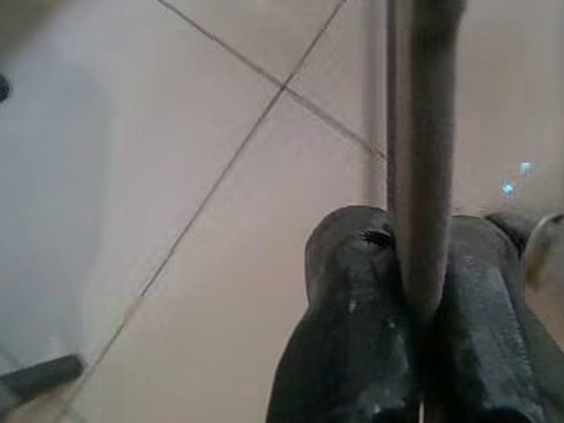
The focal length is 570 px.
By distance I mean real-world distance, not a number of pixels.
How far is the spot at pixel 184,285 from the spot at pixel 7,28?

45.8 cm

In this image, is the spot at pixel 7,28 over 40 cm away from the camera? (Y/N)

Y

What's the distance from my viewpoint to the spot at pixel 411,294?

6.5 cm

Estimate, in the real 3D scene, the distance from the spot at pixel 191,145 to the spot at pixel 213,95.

7.1 cm

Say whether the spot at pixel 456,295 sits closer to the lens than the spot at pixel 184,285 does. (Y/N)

Y

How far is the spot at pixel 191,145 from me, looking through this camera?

74.5 cm

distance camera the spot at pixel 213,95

73.2 cm

